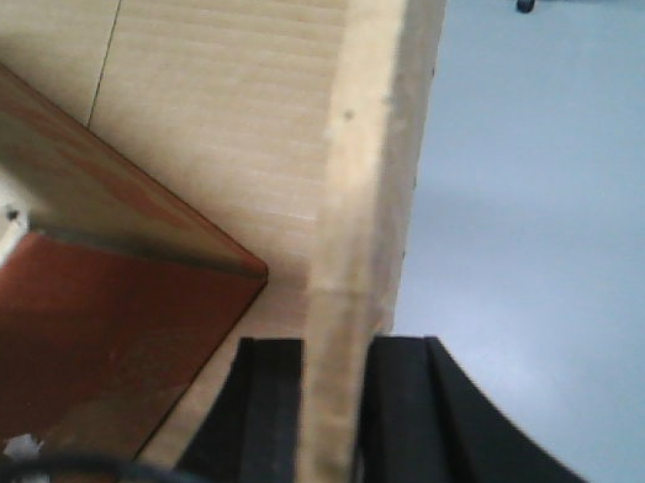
z offset the surface at column 273, row 38 from the surface at column 194, row 255	4.8 cm
deeper of the surface at column 239, row 403 and the surface at column 296, row 17	the surface at column 296, row 17
estimated depth of the carton @ column 227, row 75	29.2 cm
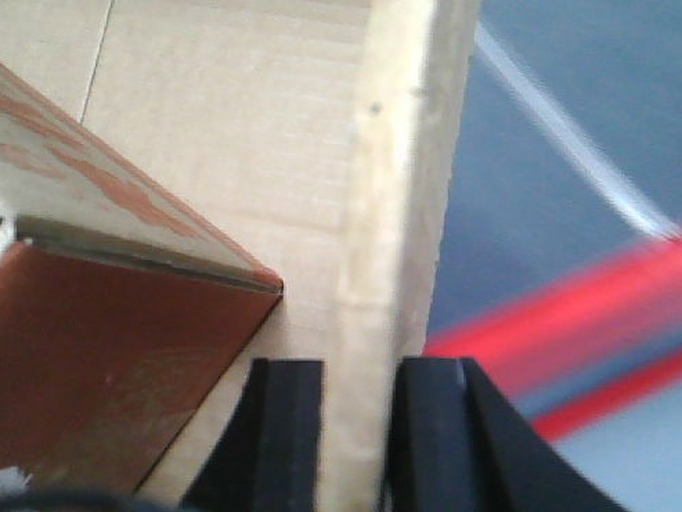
z offset the surface at column 112, row 220 from the surface at column 311, row 367	4.8 cm
deeper of the surface at column 108, row 211 and the surface at column 332, row 407	the surface at column 108, row 211
estimated depth of the surface at column 107, row 505	9.8 cm
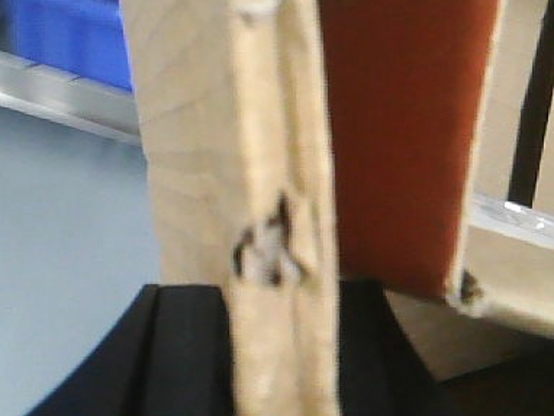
z offset the surface at column 137, row 13 from the box @ column 215, row 26	8.8 cm
deeper of the surface at column 398, row 290 and the surface at column 277, row 297	the surface at column 398, row 290
estimated depth of the surface at column 306, row 160	8.3 cm
